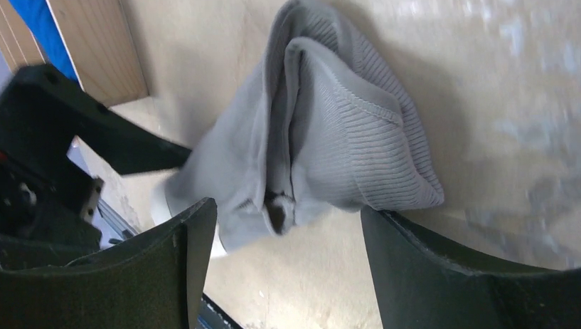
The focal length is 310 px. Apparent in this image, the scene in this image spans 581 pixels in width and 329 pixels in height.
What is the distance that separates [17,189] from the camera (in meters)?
0.182

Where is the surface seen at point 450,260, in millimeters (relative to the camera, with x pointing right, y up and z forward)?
(38, -23, 73)

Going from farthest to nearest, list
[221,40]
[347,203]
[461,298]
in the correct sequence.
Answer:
[221,40]
[347,203]
[461,298]

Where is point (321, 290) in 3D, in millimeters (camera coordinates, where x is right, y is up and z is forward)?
(22, -87, 211)

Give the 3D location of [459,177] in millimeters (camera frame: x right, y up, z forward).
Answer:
(63, -5, 114)

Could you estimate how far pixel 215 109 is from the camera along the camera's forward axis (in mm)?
215

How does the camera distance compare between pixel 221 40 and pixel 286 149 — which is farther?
pixel 221 40

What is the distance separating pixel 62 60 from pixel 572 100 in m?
0.328

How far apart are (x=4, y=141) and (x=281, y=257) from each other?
0.183m

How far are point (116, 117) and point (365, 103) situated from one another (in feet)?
0.603

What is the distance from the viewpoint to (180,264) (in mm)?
100

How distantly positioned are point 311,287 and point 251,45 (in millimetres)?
163

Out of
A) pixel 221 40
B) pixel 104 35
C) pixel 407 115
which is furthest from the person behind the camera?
pixel 104 35

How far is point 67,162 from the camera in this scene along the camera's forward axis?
220 millimetres

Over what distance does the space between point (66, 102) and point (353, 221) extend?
19.1 cm

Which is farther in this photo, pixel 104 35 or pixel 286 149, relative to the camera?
pixel 104 35

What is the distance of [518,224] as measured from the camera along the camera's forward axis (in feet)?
0.348

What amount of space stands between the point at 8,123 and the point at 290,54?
16.6 cm

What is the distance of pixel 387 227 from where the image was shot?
4.36 inches

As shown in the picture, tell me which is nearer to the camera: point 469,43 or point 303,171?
point 469,43

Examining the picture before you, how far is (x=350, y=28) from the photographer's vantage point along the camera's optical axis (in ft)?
0.385

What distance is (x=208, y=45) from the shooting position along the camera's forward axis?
19.2 centimetres

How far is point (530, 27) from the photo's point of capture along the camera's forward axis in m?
0.085
